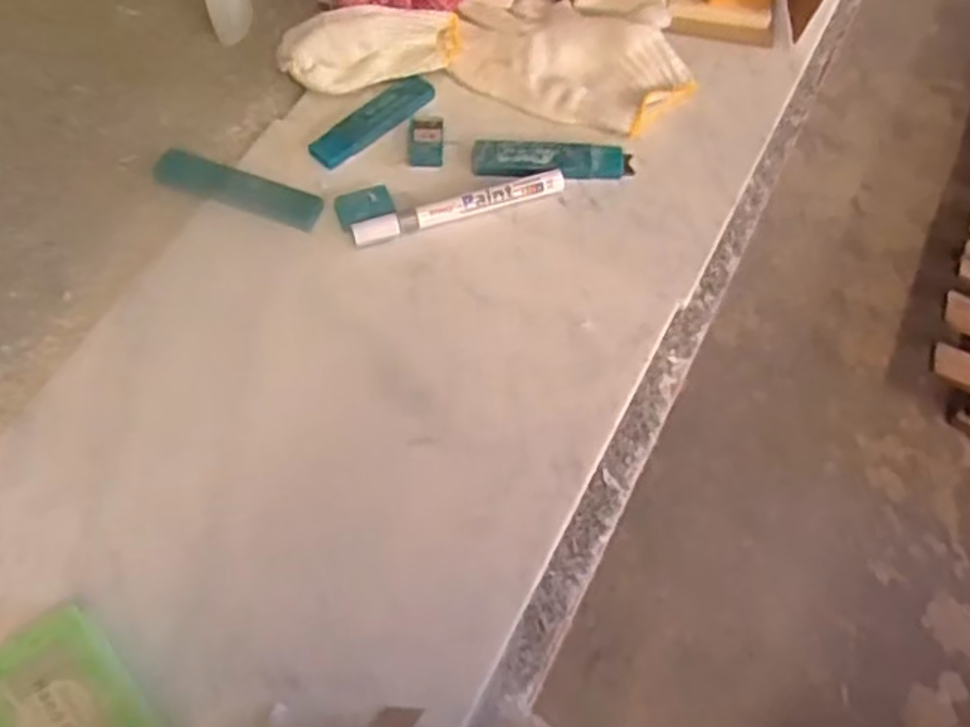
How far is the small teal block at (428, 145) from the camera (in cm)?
57.5
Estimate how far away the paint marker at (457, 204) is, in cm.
54.6
